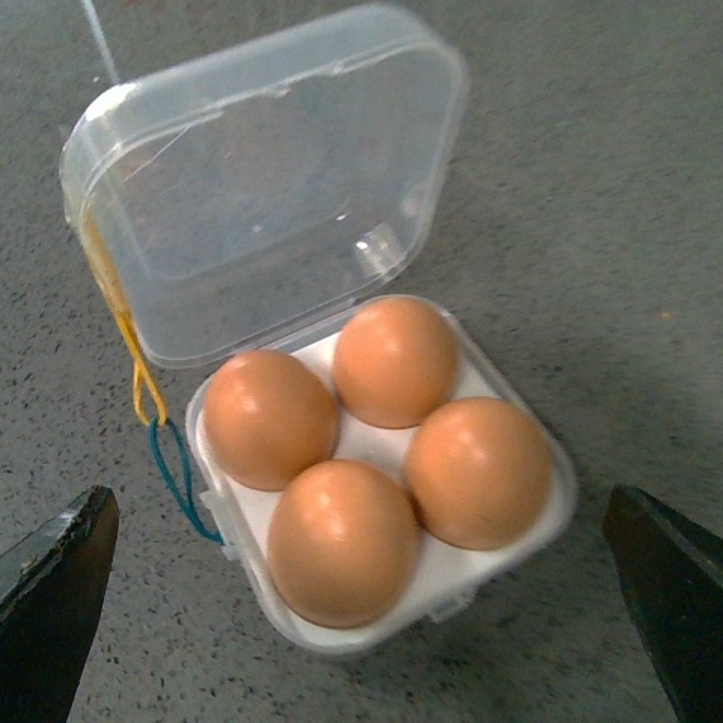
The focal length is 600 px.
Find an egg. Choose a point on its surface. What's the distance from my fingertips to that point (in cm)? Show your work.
Where the fingertips would meet: pixel (348, 503), depth: about 10.0 cm
Egg: pixel (345, 530), depth: about 15.0 cm
Ahead = object depth - fingertip depth = 15.0 - 10.0 = 5.0 cm
Right of the fingertips: about 0.3 cm
Down from the fingertips: about 1.8 cm
Straight-line distance = sqrt(ahead^2 + right^2 + down^2) = sqrt(5.0^2 + 0.3^2 + 1.8^2) = 5.3 cm
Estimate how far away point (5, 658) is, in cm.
7.2
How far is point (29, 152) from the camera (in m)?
0.350
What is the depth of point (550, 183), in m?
0.296
